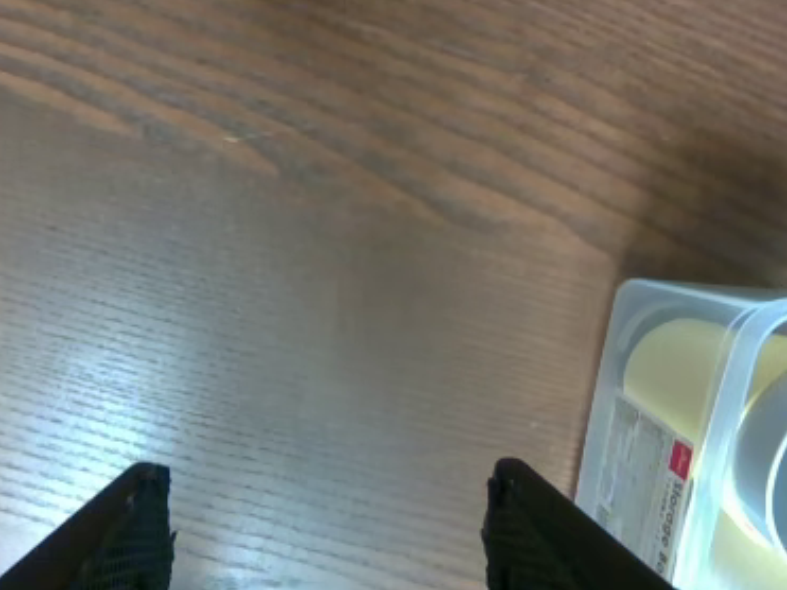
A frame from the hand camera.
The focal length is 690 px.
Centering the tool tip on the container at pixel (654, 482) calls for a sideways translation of thirteen centimetres to the right.
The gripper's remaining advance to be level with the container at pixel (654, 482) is thirteen centimetres.
